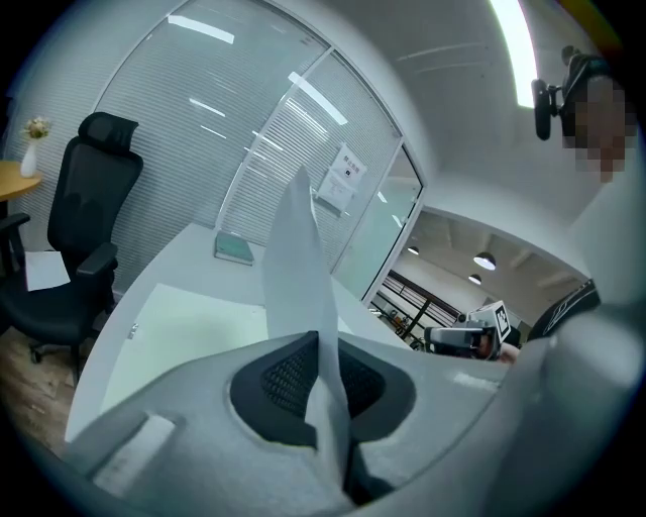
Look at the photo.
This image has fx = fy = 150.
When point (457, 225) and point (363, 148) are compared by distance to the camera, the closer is point (363, 148).
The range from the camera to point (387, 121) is 3.7 feet.
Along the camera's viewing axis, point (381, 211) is 5.2 feet out.
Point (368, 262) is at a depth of 6.0 feet.
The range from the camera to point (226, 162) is 2.3 feet.
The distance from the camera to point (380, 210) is 5.2 feet.
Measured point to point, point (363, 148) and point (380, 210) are 2.2 feet apart.
